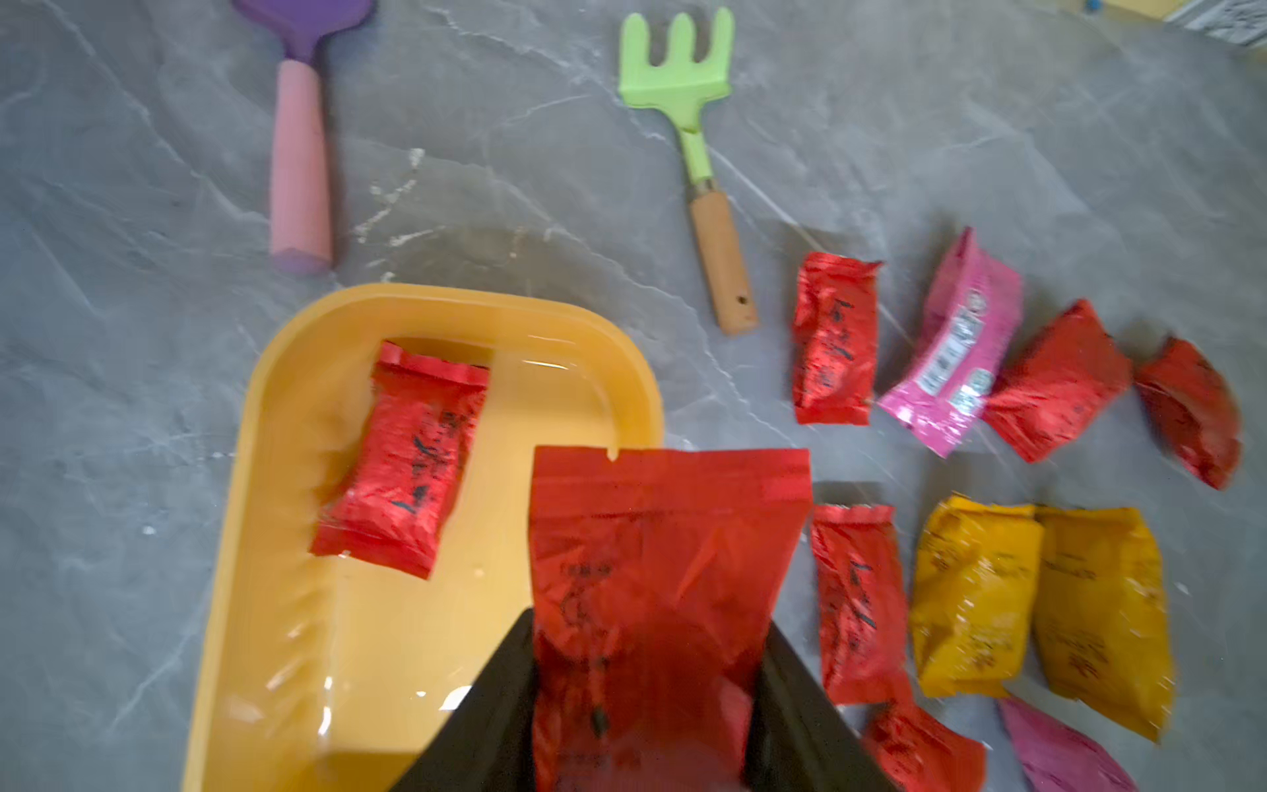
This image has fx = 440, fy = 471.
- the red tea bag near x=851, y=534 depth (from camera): 26.0 centimetres
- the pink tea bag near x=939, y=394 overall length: 12.4 centimetres
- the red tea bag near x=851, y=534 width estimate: 4.6 centimetres
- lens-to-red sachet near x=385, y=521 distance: 20.3 centimetres
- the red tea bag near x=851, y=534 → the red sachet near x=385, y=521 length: 25.0 centimetres
